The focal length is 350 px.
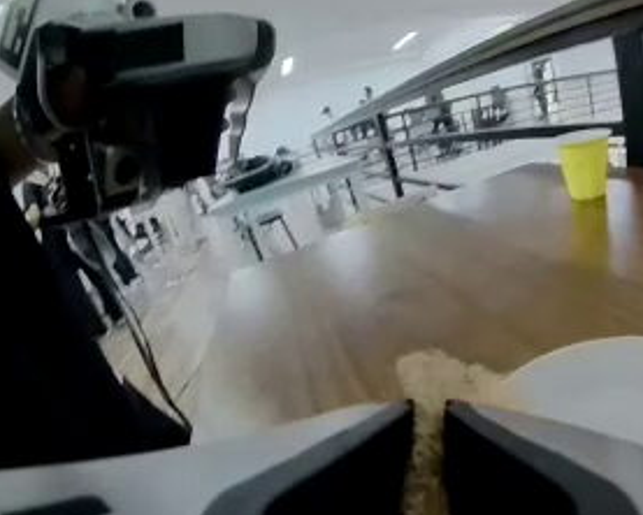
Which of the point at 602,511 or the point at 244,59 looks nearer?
the point at 602,511

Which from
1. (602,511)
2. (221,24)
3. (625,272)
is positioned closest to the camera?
(602,511)

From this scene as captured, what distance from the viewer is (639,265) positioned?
0.199m

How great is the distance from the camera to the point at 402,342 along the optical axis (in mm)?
252

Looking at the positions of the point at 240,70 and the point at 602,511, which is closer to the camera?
the point at 602,511

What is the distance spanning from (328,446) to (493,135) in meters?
1.022

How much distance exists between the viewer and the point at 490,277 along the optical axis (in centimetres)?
28.3

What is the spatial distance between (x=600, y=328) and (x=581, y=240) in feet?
0.463

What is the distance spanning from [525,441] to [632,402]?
10.5 centimetres

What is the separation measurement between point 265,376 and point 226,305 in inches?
7.98

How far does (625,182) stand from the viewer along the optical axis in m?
0.351

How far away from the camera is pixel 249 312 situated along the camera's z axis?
0.416 m

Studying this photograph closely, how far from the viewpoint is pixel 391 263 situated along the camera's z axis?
0.400 metres

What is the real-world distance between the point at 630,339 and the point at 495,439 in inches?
5.67

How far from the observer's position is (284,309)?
386 millimetres

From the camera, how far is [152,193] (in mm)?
235

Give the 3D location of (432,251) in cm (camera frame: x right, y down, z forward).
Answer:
(12.6, -0.6, 38.7)

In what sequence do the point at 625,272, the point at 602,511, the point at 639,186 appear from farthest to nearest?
the point at 639,186, the point at 625,272, the point at 602,511

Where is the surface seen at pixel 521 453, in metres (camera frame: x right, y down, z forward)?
(0.042, 0.046, 0.065)

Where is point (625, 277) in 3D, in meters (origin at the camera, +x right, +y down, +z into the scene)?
(0.224, 0.020, 0.197)

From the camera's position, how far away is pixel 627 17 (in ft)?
1.064

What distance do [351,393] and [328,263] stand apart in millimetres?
265

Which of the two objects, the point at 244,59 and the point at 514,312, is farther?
the point at 514,312
